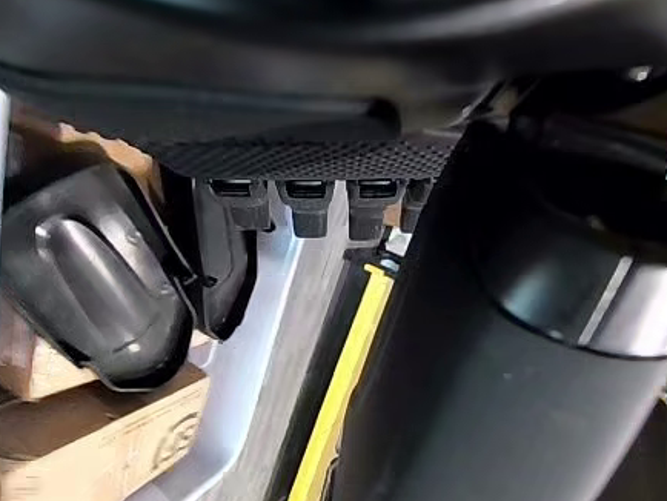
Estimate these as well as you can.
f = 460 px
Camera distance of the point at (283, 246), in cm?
64.9 centimeters
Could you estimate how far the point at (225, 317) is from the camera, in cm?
63.2 centimeters
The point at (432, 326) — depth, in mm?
62 millimeters
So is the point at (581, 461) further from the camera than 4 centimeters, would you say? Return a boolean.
true
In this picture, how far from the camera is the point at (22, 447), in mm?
430 millimeters
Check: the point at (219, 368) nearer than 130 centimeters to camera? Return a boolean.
true
